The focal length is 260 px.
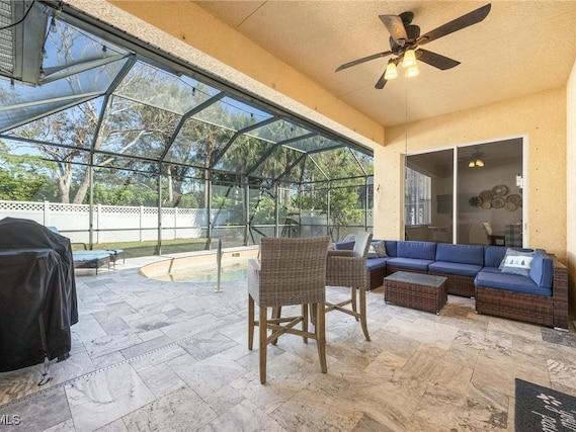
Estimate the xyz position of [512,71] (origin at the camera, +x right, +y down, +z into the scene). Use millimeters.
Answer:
(2958, -1916, 3562)

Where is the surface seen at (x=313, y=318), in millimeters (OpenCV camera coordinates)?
(228, 954, 2406)

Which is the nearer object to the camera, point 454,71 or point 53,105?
point 454,71

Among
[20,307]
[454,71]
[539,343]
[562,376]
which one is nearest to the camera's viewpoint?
[20,307]

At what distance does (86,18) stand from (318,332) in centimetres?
370

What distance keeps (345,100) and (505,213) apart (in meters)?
3.38

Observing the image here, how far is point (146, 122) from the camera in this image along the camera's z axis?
5.46 meters

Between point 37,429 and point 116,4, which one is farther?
point 116,4

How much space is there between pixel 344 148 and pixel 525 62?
15.4 feet

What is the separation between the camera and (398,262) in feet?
15.0

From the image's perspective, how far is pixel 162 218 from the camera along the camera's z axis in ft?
21.4

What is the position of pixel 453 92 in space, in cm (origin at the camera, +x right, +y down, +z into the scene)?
(253, -191, 411)

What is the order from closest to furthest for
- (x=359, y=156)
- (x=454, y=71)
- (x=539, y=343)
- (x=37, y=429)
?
(x=37, y=429) < (x=539, y=343) < (x=454, y=71) < (x=359, y=156)

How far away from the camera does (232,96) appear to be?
4540mm

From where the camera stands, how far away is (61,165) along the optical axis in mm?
5135

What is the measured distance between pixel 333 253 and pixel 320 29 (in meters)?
2.38

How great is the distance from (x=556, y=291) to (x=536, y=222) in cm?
169

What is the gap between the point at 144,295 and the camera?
11.6 feet

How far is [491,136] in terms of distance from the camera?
4.57 metres

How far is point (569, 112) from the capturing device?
375 centimetres

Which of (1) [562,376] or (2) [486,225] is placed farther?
(2) [486,225]

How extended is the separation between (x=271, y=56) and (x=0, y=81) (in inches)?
150

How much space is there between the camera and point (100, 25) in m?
2.53
